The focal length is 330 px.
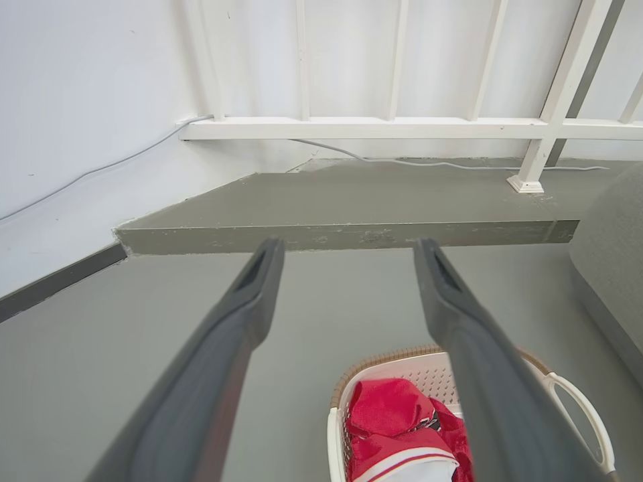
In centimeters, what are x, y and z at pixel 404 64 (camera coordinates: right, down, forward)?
(22.5, -47.7, 85.5)

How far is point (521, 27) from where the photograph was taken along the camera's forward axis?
794 millimetres

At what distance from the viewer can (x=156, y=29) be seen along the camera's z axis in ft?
1.97

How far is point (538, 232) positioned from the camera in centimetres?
76.7

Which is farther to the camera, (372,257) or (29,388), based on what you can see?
(372,257)

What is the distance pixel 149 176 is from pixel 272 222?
0.29 metres

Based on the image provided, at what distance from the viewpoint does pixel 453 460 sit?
38.7cm

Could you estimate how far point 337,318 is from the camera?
644mm

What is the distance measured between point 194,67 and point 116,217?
1.199ft

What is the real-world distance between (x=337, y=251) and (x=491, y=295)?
0.35 m

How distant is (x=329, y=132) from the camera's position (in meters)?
0.74

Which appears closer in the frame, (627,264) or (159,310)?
(627,264)

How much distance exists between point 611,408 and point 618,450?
2.58 inches

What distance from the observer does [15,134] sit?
538mm

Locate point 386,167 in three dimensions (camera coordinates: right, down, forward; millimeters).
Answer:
(193, -217, 953)

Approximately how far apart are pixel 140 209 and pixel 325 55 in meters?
0.60

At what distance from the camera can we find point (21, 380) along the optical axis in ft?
1.84

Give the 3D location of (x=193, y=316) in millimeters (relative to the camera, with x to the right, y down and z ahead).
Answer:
(-250, 147, 655)

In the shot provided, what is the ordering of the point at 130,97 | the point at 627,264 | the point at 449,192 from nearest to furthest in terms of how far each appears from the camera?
the point at 627,264 < the point at 130,97 < the point at 449,192

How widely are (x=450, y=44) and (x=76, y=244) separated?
3.322 ft

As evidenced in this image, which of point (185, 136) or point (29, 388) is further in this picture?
point (185, 136)

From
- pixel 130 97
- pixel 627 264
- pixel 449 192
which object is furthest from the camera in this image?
pixel 449 192

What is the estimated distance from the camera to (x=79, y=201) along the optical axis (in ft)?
2.16
